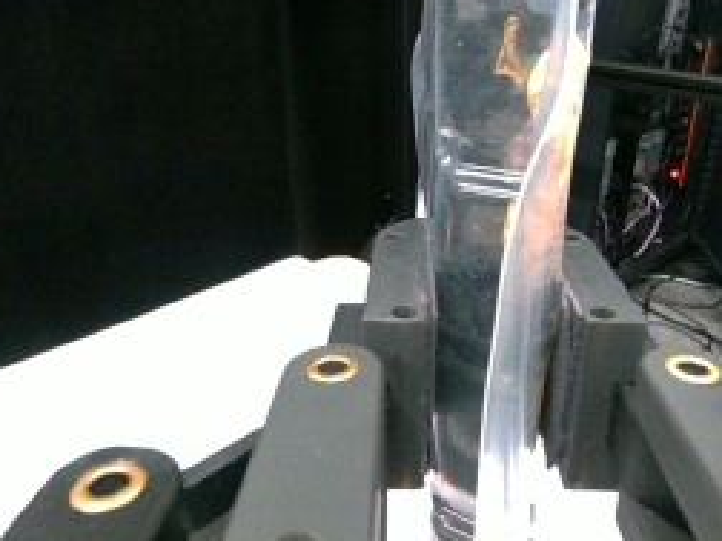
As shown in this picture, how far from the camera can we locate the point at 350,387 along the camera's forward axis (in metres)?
0.069

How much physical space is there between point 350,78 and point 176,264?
57.9 centimetres

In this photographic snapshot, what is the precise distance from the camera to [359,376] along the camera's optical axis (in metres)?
0.071

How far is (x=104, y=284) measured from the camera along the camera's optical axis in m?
1.233

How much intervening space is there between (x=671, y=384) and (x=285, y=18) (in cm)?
136.7

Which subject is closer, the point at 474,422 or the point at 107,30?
the point at 474,422

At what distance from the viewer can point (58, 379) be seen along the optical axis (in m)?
0.471

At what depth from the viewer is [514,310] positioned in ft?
0.261

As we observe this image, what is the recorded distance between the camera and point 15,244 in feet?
3.640

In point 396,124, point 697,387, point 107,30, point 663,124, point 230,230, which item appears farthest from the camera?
point 663,124

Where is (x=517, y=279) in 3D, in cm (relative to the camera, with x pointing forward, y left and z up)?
(7.9, -2.0, -0.1)

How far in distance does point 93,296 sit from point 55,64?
1.374ft

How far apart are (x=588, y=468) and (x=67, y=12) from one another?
3.888 feet

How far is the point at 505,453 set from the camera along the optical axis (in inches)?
3.29

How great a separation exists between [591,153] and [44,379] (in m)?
1.340

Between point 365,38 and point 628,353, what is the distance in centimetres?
148.2

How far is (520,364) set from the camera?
0.266 feet

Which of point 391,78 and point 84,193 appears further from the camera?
point 391,78

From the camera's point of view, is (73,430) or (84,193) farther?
(84,193)

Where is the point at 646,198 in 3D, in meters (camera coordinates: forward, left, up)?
(1.785, -0.857, 0.215)

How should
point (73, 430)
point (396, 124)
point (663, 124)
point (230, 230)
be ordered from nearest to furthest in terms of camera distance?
1. point (73, 430)
2. point (230, 230)
3. point (396, 124)
4. point (663, 124)

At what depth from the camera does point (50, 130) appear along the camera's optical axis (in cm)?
109.0

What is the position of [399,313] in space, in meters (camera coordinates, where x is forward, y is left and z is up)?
(0.083, -0.005, -0.006)
